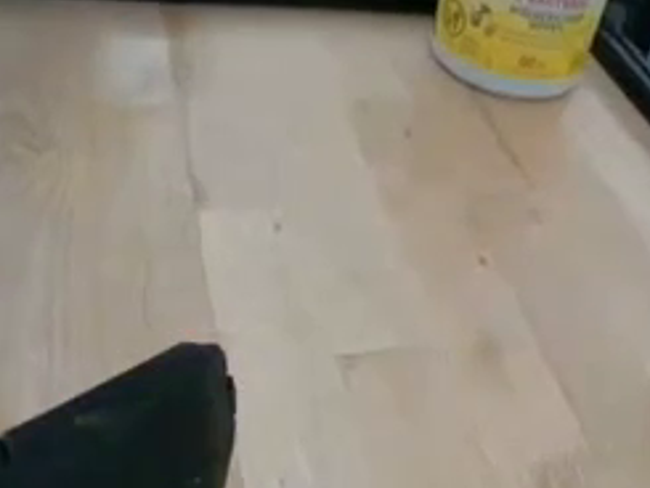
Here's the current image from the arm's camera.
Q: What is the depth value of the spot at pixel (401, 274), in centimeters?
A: 40.2 cm
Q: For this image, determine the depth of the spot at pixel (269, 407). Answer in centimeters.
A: 33.8 cm
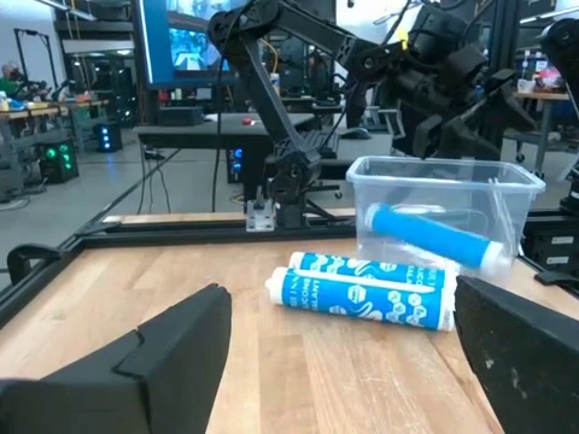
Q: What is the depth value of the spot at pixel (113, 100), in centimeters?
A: 515.8 cm
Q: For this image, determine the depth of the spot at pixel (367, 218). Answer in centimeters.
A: 54.5 cm
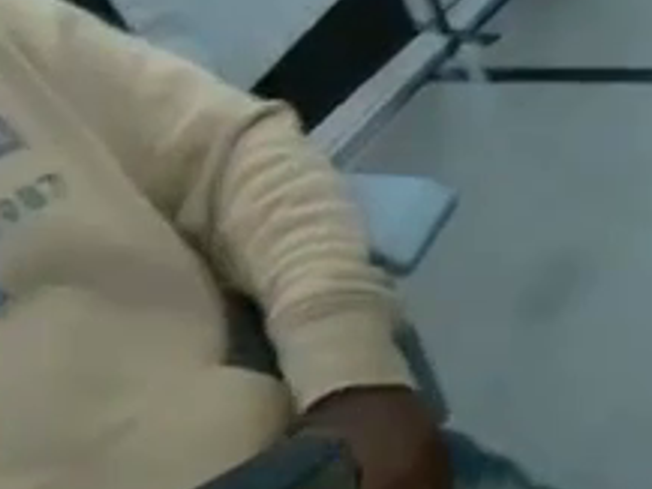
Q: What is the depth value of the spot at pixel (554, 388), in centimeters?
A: 153.5 cm
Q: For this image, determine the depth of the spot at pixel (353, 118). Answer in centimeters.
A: 255.3 cm
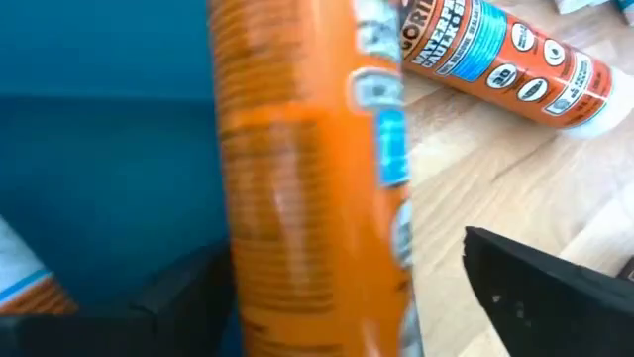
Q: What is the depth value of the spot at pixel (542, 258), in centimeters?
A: 7.8 cm
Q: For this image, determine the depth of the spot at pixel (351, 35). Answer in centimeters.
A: 7.1 cm
